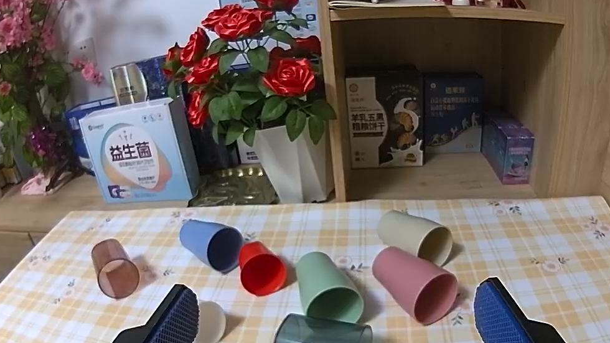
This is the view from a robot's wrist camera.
[INFO] the pink cup near (417, 293) real width: 6.1 centimetres
[INFO] the pink cup near (417, 293) depth (from camera): 41.6 centimetres
[INFO] the beige cup near (420, 237) observed depth: 50.7 centimetres
